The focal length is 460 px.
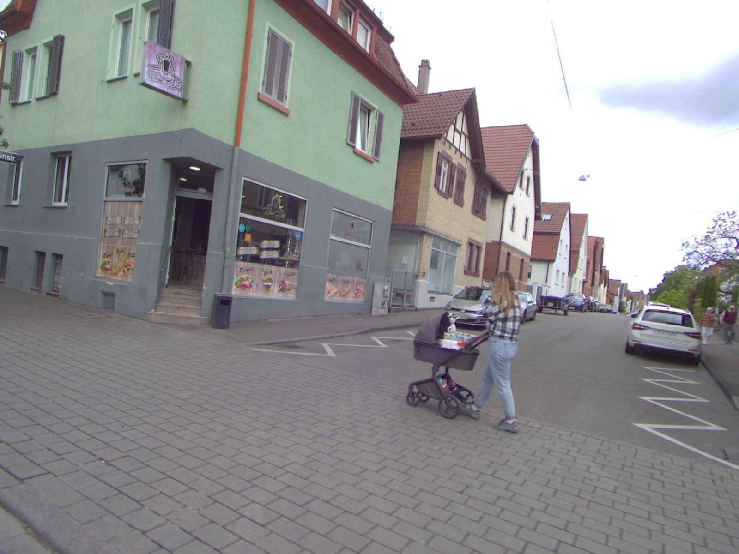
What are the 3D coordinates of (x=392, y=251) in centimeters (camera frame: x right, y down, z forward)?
(102, -107, 2006)

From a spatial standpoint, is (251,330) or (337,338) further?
(337,338)

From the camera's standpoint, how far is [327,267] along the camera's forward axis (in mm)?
13781

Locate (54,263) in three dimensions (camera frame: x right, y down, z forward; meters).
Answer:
(-8.43, -0.35, 12.34)

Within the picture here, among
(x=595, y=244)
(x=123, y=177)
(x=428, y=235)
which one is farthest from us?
(x=595, y=244)

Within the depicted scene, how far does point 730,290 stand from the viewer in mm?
49513

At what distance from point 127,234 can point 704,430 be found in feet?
38.0

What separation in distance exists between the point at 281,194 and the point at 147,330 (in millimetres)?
5392

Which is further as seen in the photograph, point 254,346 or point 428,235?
point 428,235

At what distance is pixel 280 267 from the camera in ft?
39.8

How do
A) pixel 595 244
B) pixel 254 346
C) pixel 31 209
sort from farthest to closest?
pixel 595 244 > pixel 31 209 > pixel 254 346

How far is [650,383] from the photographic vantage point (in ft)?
29.9

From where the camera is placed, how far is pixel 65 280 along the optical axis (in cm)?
1180

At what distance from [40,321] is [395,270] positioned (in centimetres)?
1147

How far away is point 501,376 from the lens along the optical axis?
16.6 ft

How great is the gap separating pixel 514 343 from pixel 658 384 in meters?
6.06

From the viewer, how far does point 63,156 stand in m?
12.8

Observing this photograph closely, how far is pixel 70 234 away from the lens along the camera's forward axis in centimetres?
1201

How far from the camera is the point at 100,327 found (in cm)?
877

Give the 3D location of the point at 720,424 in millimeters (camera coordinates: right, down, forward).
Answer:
(5204, 2101, 6641)

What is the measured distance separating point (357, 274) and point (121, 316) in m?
7.27

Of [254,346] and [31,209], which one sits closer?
[254,346]

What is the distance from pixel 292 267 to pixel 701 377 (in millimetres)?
11007
